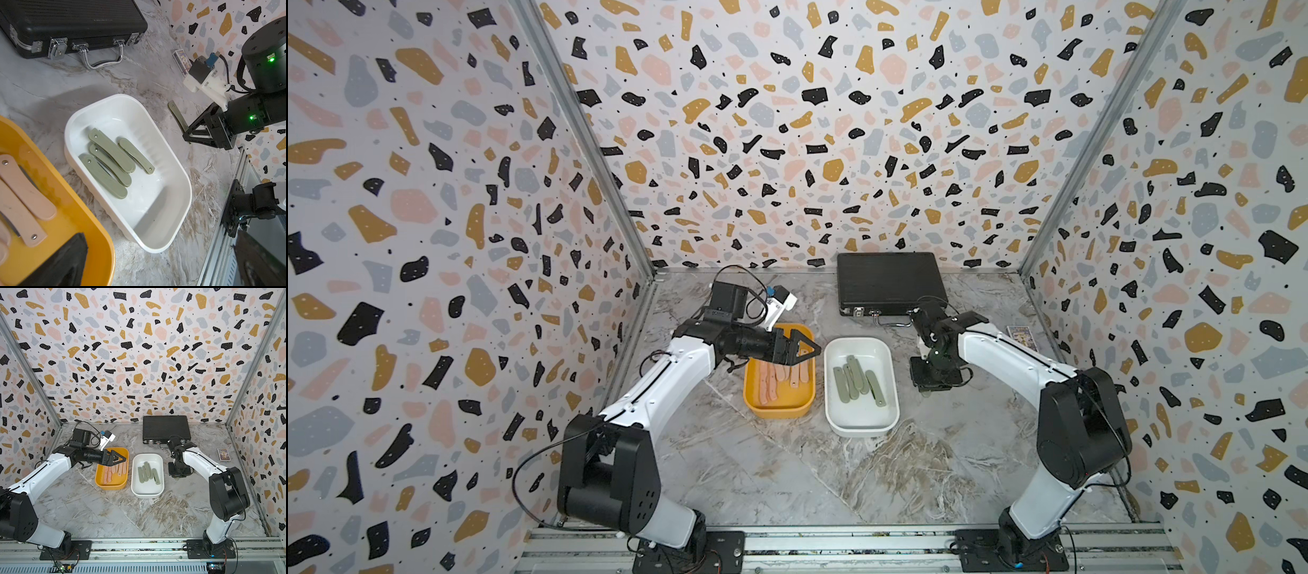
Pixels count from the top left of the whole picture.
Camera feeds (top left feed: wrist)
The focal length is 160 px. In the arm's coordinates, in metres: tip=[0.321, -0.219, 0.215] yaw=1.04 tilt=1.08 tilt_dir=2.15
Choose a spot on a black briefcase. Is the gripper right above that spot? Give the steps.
Black briefcase: pixel (63, 22)
Where the gripper would land: (73, 234)
Gap right in the picture ~ -0.091 m
Gap up in the picture ~ 0.280 m
Picture right, in the arm's axes = (cos(yaw), sin(yaw)) = (cos(1.04), sin(1.04)) = (0.506, 0.862)
Picture up, in the arm's axes = (-sin(yaw), cos(yaw)) = (-0.862, 0.506)
Move = gap right * picture right + gap up * picture up = -0.091 * (0.506, 0.862) + 0.280 * (-0.862, 0.506) = (-0.287, 0.063) m
New position = tip + move = (0.321, -0.219) + (-0.287, 0.063) = (0.034, -0.156) m
Distance to move = sqrt((-0.287)**2 + 0.063**2) = 0.294 m
Lined up (within 0.02 m)? 0.294 >= 0.02, so no
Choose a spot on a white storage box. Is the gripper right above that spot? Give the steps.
White storage box: pixel (157, 210)
Where the gripper would land: (73, 234)
Gap right in the picture ~ 0.154 m
Gap up in the picture ~ 0.040 m
Picture right, in the arm's axes = (cos(yaw), sin(yaw)) = (cos(1.04), sin(1.04)) = (0.506, 0.862)
Picture up, in the arm's axes = (-sin(yaw), cos(yaw)) = (-0.862, 0.506)
Move = gap right * picture right + gap up * picture up = 0.154 * (0.506, 0.862) + 0.040 * (-0.862, 0.506) = (0.043, 0.153) m
New position = tip + move = (0.321, -0.219) + (0.043, 0.153) = (0.364, -0.066) m
Distance to move = sqrt(0.043**2 + 0.153**2) = 0.159 m
Lined up (within 0.02 m)? 0.159 >= 0.02, so no
